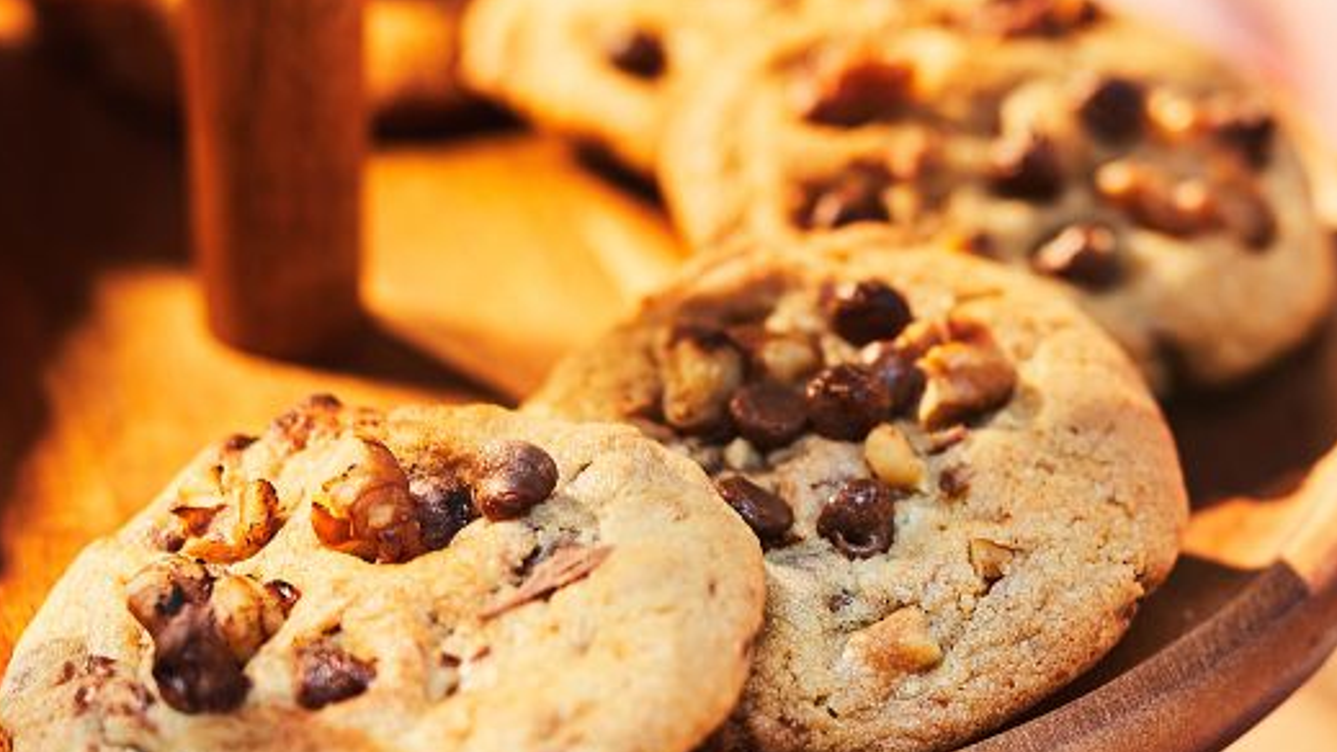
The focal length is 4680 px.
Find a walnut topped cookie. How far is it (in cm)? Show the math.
Location: (379, 645)
Opposite edges: (9, 732), (756, 552)
Size in pixels = √((756 − 9)² + (732 − 552)²) = 768 px
Physical size ≈ 7.9 cm
Depth = focal length × physical size ÷ size in pixels = 4680 × 7.9 ÷ 768 = 48.1 cm
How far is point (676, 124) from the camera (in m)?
0.586
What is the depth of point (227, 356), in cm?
56.1
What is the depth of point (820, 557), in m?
0.506
